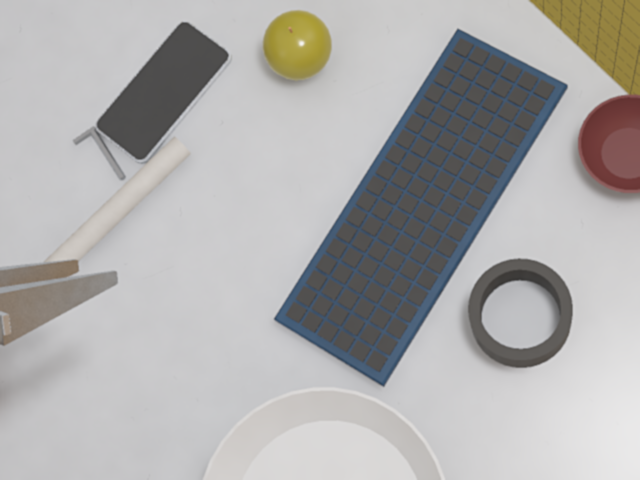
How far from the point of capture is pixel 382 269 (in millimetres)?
1278

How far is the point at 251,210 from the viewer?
1333mm

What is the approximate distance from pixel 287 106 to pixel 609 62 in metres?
0.532

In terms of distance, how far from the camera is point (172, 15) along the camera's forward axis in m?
1.405

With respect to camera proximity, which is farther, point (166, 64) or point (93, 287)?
point (166, 64)

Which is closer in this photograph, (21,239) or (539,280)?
(539,280)

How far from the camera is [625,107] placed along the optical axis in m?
1.276

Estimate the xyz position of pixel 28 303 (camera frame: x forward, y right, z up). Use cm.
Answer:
(96.5, -21.9, -4.8)

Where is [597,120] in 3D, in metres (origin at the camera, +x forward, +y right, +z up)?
(1.277, 0.276, 0.119)

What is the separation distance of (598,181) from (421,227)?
0.178 meters

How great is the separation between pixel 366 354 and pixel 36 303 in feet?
1.290

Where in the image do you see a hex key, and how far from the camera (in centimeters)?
[103,149], 137.0 centimeters

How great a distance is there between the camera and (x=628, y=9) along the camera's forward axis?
4.902 ft

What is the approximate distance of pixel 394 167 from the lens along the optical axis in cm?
130.2

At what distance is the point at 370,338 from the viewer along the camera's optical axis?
126.2cm

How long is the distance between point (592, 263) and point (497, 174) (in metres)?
0.128

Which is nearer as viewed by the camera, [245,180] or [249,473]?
[249,473]

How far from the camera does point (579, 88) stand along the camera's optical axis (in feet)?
4.298
